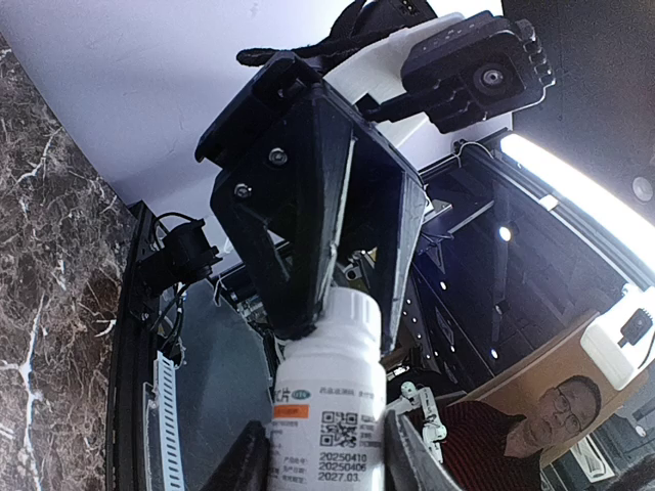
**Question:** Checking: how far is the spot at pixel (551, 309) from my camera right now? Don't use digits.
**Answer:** three hundred thirty-two centimetres

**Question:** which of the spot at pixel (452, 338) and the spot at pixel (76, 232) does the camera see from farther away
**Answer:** the spot at pixel (452, 338)

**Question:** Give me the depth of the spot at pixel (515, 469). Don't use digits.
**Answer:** seventy-six centimetres

